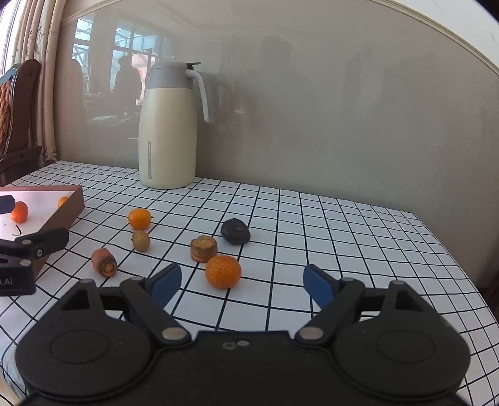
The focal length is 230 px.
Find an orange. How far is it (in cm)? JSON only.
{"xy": [222, 272], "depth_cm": 23.9}
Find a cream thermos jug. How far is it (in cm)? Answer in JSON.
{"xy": [168, 123], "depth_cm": 42.8}
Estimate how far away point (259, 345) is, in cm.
5.3
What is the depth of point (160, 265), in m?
0.276
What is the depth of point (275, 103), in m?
0.503
